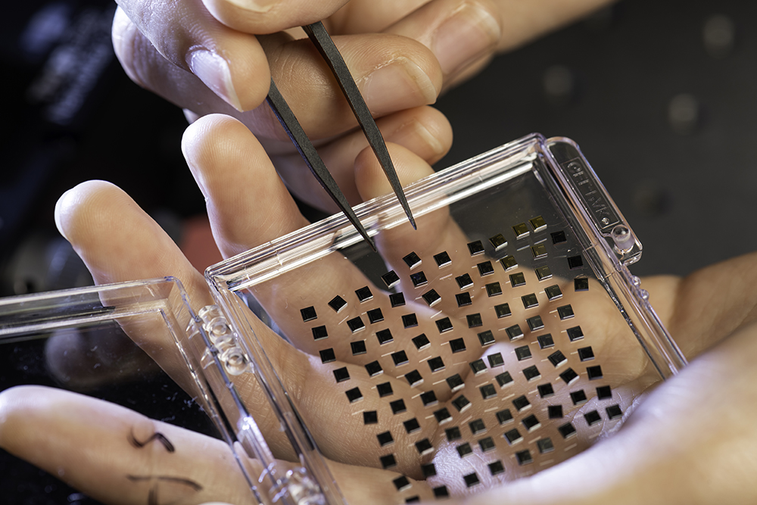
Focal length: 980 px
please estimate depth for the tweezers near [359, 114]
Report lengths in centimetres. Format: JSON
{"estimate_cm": 20.1}
